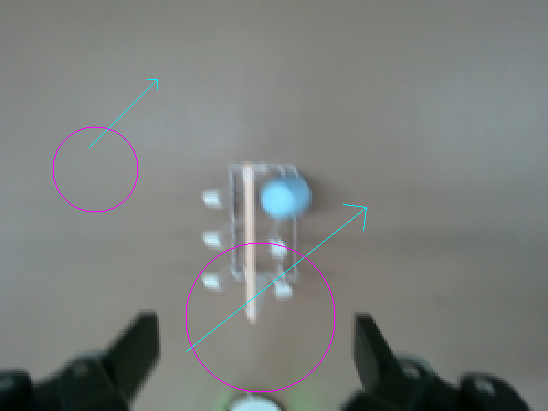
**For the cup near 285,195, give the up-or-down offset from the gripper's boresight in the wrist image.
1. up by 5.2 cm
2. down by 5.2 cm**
1.

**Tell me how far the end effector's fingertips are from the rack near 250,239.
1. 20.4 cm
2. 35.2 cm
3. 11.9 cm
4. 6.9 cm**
2.

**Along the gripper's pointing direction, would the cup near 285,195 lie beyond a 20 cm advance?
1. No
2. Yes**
2.

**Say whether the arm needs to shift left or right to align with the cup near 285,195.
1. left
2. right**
2.

